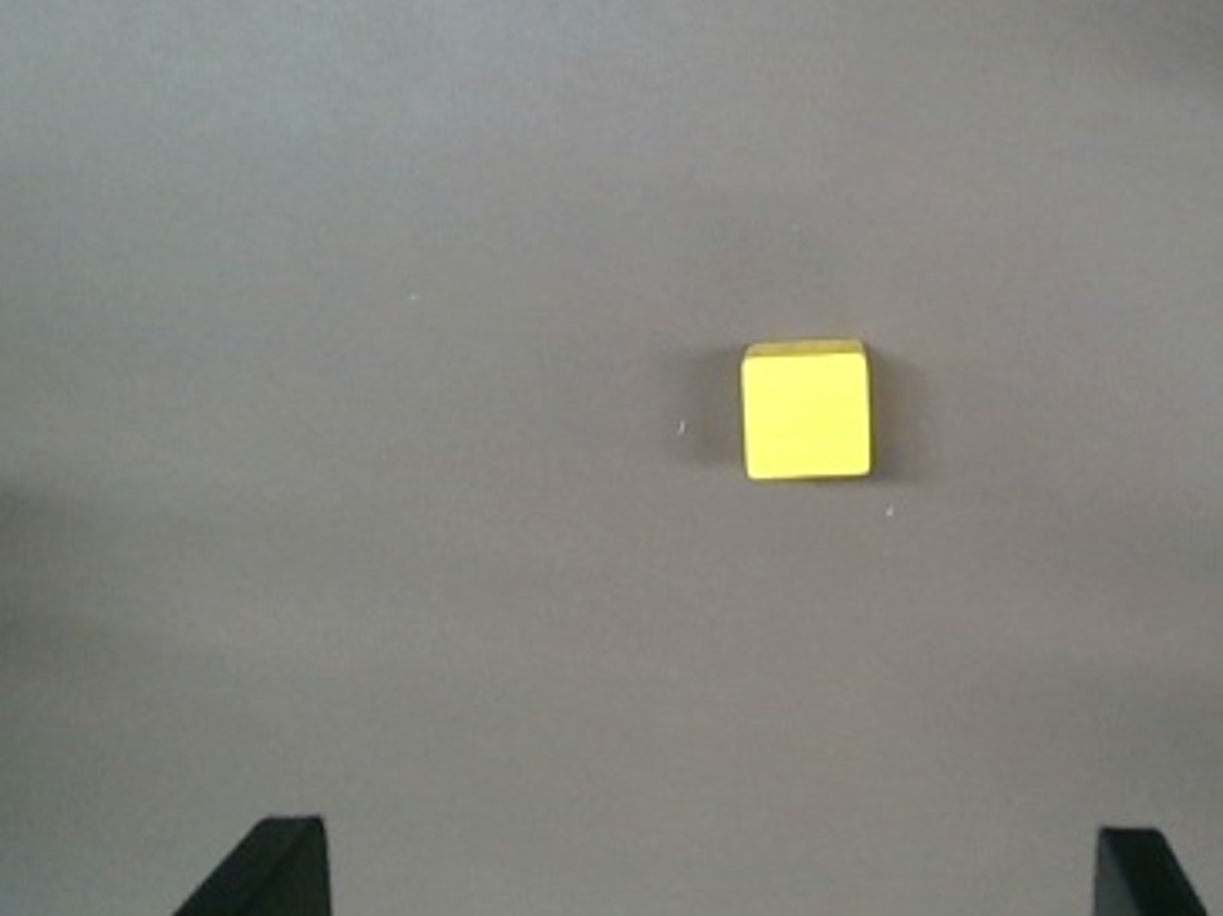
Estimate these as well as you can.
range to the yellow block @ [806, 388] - 52.1 cm
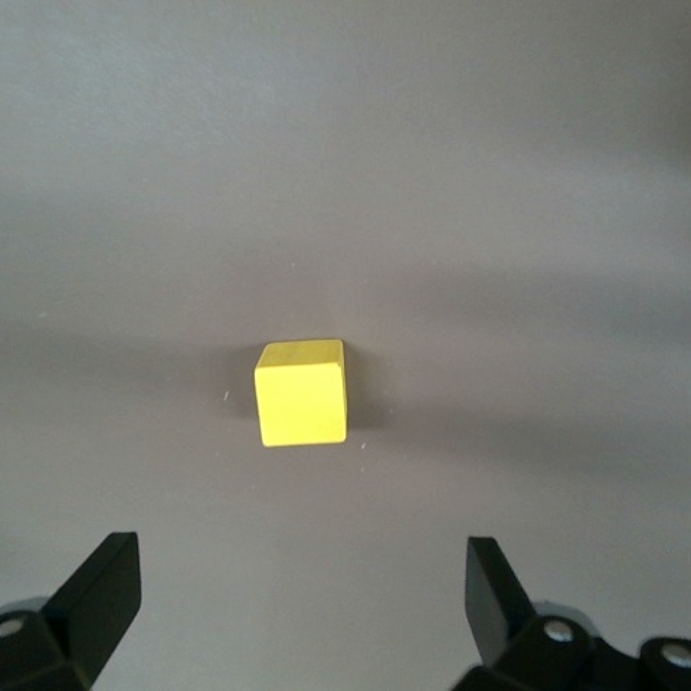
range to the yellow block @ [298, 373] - 31.4 cm
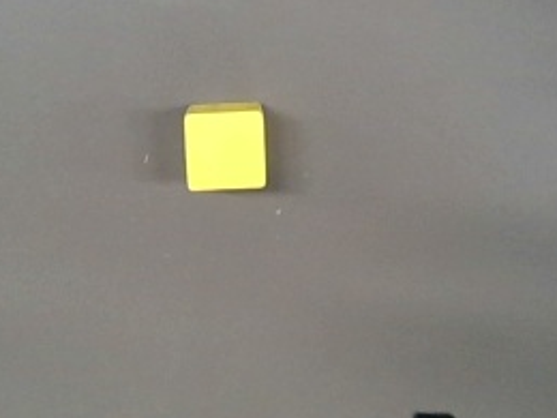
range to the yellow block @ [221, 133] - 52.1 cm
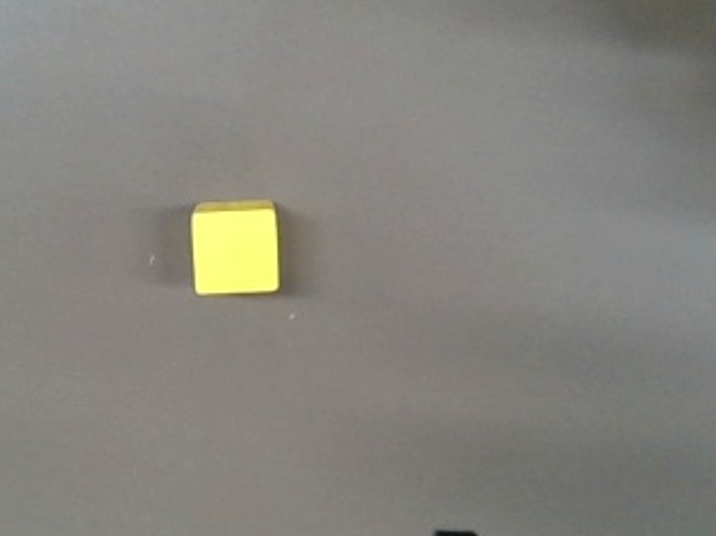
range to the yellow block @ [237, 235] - 52.1 cm
